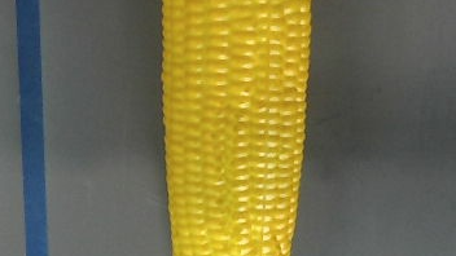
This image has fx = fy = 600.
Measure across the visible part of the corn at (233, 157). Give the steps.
Physical size ≈ 4.8 cm
Edge pixels: (166, 157), (302, 157)
Size in pixels = 302 − 166 = 136 px
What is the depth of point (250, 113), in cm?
19.6
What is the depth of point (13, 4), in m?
0.24
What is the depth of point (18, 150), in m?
0.25
